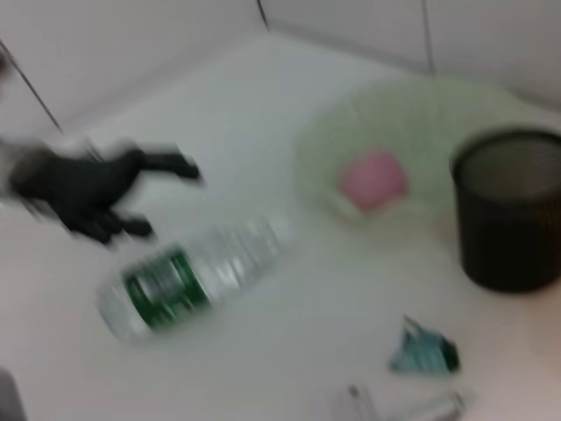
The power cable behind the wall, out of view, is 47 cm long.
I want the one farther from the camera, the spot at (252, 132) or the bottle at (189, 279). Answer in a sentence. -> Between the spot at (252, 132) and the bottle at (189, 279), the more distant from the lens is the spot at (252, 132).
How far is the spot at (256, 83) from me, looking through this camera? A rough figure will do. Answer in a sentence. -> The camera sees the spot at (256, 83) at a depth of 30 in.
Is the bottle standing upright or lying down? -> The bottle is lying on its side.
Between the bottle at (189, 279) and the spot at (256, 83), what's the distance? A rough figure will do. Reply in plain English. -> Straight-line distance, the bottle at (189, 279) to the spot at (256, 83): 16 in.
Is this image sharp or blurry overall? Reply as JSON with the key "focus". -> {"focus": "blurry"}
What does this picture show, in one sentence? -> A blurry view of a white surface with a clear bottle with a green label, a black cup-like container, a pale green dish with a pink object, a small teal object and a dark gripper-like shape at the left.
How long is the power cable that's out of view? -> 47 cm
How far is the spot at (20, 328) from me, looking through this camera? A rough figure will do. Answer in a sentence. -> In camera coordinates, the spot at (20, 328) has a depth of 20 in.
